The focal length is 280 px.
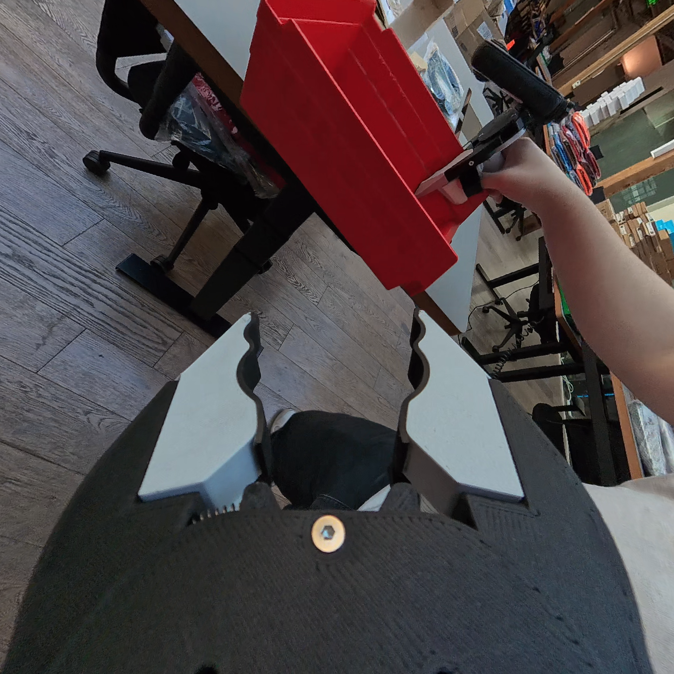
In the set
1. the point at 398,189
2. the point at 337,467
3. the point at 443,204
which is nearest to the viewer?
the point at 398,189

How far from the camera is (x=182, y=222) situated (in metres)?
1.125

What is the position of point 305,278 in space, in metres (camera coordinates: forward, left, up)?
(1.462, 0.161, 0.302)

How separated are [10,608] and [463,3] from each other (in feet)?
8.639

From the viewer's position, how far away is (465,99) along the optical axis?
961 millimetres

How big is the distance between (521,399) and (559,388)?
135.6cm

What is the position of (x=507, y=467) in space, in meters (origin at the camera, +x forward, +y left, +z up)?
(0.064, -0.039, -0.030)

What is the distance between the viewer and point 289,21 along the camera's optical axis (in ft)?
0.748

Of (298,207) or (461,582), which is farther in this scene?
(298,207)

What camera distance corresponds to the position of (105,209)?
969mm

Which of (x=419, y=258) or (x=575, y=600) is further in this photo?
(x=419, y=258)

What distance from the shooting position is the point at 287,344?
4.256 ft

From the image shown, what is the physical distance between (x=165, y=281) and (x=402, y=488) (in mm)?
1153

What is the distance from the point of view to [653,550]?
20.9cm

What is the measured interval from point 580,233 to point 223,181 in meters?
0.768

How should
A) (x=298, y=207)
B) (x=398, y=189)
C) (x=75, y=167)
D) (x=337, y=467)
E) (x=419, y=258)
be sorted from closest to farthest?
(x=398, y=189)
(x=419, y=258)
(x=337, y=467)
(x=298, y=207)
(x=75, y=167)

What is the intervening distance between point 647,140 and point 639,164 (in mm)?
2240

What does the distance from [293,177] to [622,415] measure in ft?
5.399

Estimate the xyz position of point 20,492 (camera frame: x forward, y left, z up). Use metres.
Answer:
(0.707, 0.791, -0.388)

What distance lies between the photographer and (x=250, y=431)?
73mm

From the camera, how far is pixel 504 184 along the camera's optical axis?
0.369 m

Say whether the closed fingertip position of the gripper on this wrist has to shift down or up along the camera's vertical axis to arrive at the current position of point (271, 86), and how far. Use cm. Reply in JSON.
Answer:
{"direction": "up", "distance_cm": 22.6}

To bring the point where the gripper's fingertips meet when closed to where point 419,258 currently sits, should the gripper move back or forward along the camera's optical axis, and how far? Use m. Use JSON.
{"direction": "forward", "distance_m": 0.161}

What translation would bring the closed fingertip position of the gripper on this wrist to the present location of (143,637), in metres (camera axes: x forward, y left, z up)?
(-0.113, 0.027, -0.057)

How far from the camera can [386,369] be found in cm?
168.1

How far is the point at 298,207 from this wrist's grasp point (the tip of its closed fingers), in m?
0.442

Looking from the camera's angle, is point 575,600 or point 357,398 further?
point 357,398
